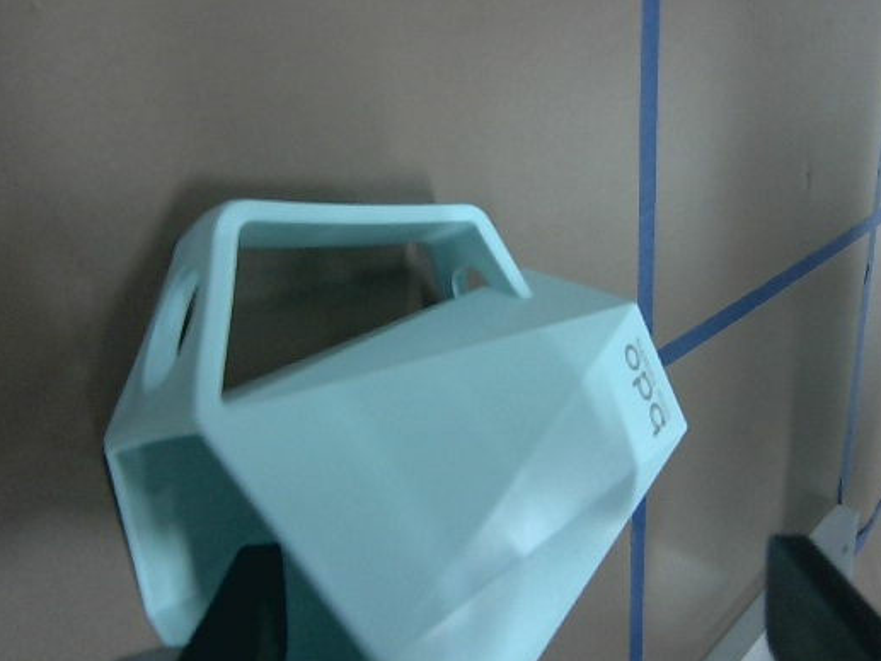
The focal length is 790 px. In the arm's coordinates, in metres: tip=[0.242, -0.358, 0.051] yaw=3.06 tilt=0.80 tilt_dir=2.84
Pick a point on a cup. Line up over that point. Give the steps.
Cup: at (421, 459)
Going straight down, the gripper lands at: (520, 557)
Error right in the picture: about -0.027 m
Error up in the picture: about 0.034 m
Picture right, in the arm's axes = (cos(yaw), sin(yaw)) = (cos(3.06), sin(3.06)) = (-0.997, 0.082)
Picture up, in the arm's axes = (-sin(yaw), cos(yaw)) = (-0.082, -0.997)
Move = error right * picture right + error up * picture up = -0.027 * (-0.997, 0.082) + 0.034 * (-0.082, -0.997) = (0.024, -0.036) m
Goal = tip + move = (0.242, -0.358) + (0.024, -0.036) = (0.266, -0.394) m
Length of the move = sqrt(0.024^2 + (-0.036)^2) = 0.043 m
Lined up already (within 0.02 m)? 0.043 >= 0.02, so no
